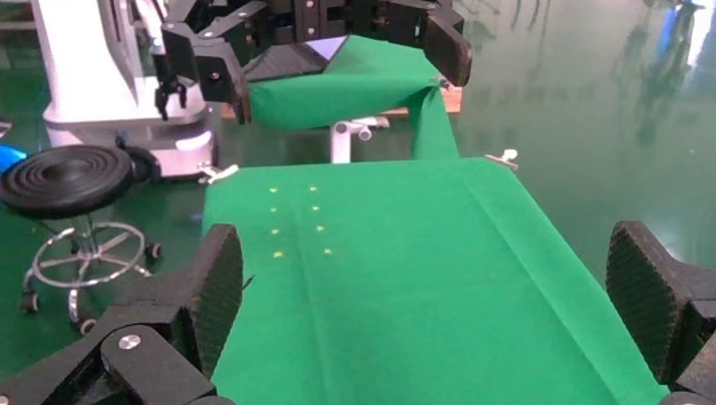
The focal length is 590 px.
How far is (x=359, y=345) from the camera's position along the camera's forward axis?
713 mm

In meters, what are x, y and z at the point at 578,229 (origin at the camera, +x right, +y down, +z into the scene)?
(0.725, 0.088, 1.876)

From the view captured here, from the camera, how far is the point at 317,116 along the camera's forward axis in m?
1.495

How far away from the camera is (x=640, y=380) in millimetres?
658

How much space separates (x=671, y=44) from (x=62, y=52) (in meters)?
3.053

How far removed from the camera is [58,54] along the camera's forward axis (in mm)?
1859

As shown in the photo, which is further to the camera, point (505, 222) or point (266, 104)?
point (266, 104)

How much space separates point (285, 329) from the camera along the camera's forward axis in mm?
735

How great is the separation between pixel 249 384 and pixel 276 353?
2.02 inches

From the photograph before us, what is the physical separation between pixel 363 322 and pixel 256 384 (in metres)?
0.156

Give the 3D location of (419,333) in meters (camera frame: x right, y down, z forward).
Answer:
(0.078, 0.165, 0.729)

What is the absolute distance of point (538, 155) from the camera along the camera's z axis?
2.271 m

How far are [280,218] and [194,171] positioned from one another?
46.29 inches

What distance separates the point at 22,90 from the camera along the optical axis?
2.648m

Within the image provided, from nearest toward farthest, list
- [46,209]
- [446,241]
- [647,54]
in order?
[446,241]
[46,209]
[647,54]

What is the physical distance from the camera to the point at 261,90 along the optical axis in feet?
4.753

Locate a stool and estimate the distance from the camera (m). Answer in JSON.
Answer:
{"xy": [84, 179], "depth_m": 1.364}

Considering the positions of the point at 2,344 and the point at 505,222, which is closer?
the point at 505,222
